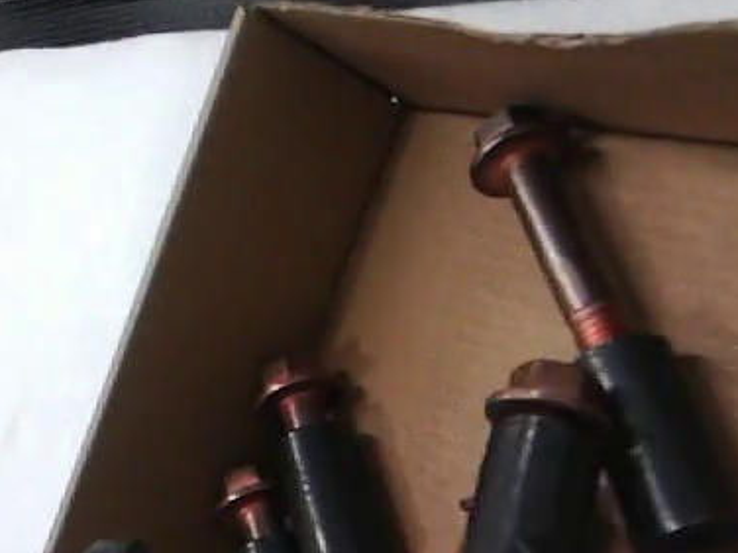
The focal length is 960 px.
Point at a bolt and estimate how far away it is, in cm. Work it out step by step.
Pixel: (521, 142)
Endpoints: (511, 108), (566, 320)
Size in the image = √((566 − 511)² + (320 − 108)²) = 219 px
True size ≈ 4.2 cm
Distance = focal length × true size ÷ size in the image = 960 × 4.2 ÷ 219 = 18.4 cm
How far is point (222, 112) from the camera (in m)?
0.193
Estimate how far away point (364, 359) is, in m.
0.219
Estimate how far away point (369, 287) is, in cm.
22.2
